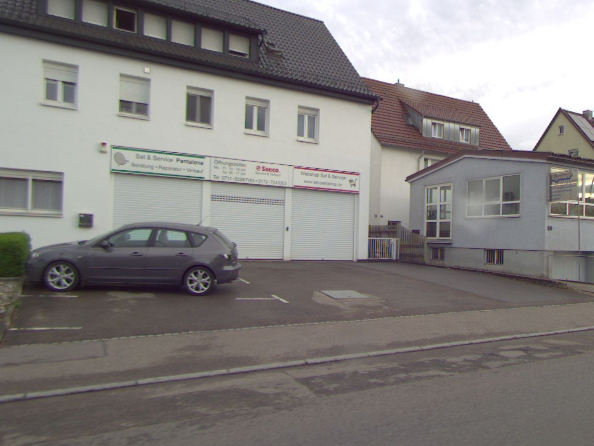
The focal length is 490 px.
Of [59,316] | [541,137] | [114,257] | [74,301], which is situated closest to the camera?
[59,316]

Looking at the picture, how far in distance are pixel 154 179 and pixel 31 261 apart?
7.55 metres

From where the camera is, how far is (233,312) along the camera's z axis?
909 centimetres

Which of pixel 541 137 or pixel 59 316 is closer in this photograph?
pixel 59 316

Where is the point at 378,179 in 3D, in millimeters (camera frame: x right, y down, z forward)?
(4844, -2510, 28891)

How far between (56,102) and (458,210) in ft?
53.7

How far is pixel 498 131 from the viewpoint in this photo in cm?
3539

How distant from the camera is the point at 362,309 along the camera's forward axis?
30.9ft

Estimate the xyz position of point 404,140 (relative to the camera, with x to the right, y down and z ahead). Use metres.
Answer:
(6.57, -4.83, 29.46)

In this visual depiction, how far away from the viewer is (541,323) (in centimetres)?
853

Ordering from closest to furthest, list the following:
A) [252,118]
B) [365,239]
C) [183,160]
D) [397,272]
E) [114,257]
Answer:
[114,257], [397,272], [183,160], [252,118], [365,239]

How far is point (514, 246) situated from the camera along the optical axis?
1918 cm

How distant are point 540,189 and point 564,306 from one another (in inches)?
363

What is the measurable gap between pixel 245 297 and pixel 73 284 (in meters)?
3.53

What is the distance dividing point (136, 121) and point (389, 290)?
10.7m

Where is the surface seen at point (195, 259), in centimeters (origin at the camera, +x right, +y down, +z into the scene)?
(-212, 76, 1095)

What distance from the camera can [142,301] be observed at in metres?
9.68

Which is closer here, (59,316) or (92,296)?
(59,316)

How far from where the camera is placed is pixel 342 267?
15556 mm

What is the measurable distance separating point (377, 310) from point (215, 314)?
302cm

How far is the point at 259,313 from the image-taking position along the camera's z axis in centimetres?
897

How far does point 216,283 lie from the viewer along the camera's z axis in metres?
11.8

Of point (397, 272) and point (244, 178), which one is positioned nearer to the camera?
point (397, 272)
